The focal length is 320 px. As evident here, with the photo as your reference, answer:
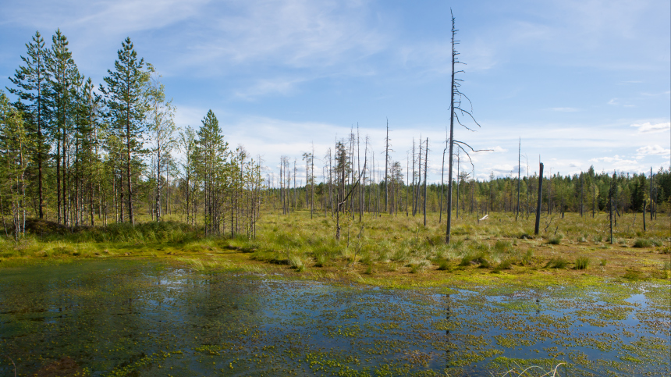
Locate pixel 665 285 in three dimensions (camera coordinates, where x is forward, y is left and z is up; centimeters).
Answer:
(981, -1007, -295)

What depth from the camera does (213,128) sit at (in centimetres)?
2398

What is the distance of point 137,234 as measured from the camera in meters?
19.5

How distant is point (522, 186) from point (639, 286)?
3083 inches

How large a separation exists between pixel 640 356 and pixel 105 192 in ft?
129

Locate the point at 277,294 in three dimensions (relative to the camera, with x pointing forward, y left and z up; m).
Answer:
(8.89, 1.61, -2.93)

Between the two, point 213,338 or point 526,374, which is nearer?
point 526,374

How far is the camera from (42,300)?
26.4 feet

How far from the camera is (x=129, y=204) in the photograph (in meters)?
22.0

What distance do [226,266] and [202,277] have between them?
5.46 ft

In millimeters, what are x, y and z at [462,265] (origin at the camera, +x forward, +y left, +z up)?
(12750, -5022, -3059)

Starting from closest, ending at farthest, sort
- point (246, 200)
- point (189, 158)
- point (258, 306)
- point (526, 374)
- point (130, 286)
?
1. point (526, 374)
2. point (258, 306)
3. point (130, 286)
4. point (246, 200)
5. point (189, 158)

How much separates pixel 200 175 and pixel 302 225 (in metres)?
9.95

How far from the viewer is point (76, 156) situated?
22.8 meters

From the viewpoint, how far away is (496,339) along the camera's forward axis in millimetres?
5883

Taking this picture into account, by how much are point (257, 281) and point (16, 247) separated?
1339 cm

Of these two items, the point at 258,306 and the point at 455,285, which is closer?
the point at 258,306

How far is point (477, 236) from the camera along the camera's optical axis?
22.2m

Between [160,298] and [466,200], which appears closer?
[160,298]

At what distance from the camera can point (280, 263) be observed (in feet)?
45.1

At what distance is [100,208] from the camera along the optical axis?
33031 millimetres

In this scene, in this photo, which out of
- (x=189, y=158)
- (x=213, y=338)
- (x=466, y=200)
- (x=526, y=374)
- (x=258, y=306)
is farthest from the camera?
(x=466, y=200)

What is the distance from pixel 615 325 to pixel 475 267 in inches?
239
